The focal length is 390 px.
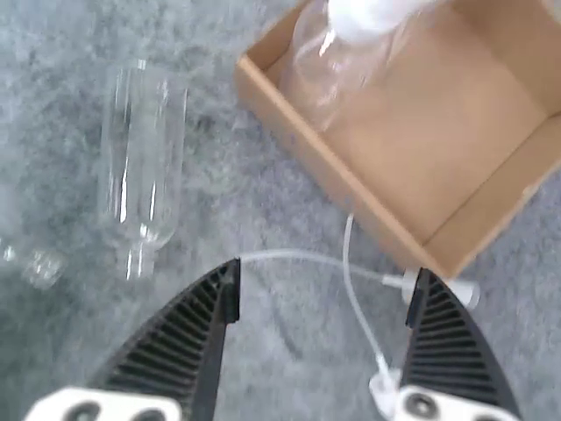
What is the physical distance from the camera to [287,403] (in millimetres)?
242

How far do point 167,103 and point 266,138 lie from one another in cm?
6.5

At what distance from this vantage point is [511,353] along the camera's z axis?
26.8cm

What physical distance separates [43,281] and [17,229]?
3.4 cm

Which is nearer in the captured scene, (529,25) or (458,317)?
(458,317)

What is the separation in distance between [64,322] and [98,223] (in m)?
0.060

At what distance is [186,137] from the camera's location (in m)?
0.248

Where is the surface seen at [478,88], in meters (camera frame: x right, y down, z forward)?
(0.132, -0.086, 0.277)

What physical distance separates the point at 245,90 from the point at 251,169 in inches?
1.94

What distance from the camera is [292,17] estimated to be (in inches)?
8.75

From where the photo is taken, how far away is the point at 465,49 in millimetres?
278

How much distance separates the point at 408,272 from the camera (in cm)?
24.8

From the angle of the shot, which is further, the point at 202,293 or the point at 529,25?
the point at 529,25

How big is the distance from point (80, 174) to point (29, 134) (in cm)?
3.8

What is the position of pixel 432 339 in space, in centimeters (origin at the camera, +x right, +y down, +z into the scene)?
(3.5, 3.1, 9.6)

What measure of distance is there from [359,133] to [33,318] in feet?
0.744

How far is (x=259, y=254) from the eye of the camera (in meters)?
0.248

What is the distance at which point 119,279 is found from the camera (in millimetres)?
234

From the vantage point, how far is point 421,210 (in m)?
0.264

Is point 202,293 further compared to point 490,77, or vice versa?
point 490,77

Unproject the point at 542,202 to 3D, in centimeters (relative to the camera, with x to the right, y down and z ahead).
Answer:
(17.6, -0.6, 27.6)
